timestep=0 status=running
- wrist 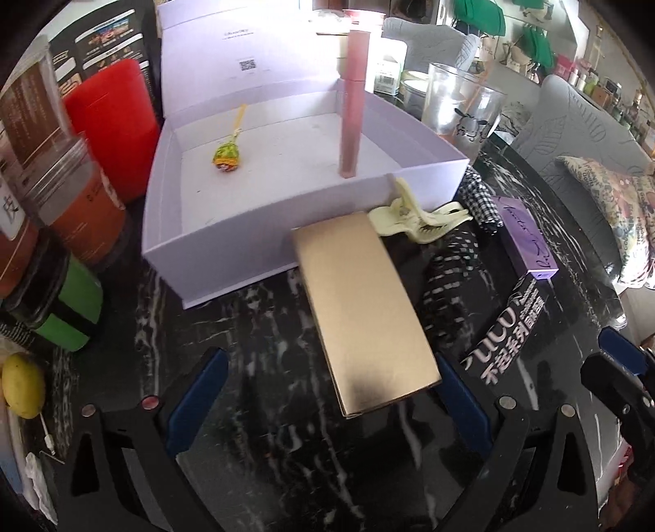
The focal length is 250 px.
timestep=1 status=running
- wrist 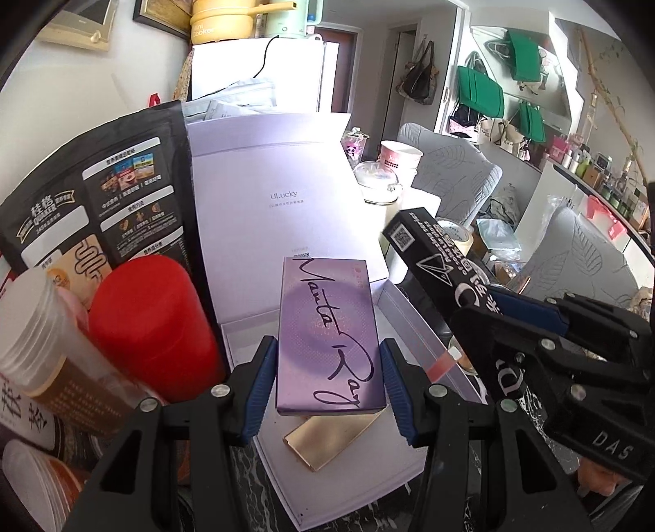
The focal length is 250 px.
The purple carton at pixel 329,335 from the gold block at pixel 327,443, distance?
About 14.1 cm
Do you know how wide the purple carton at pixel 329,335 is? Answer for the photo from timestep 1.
About 4.8 cm
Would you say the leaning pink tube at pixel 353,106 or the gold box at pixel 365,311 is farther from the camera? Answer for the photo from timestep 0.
The leaning pink tube
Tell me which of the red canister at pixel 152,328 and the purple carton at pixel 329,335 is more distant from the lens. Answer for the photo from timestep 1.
The red canister
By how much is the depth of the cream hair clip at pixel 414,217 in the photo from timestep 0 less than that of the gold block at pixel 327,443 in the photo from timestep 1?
4.4 cm
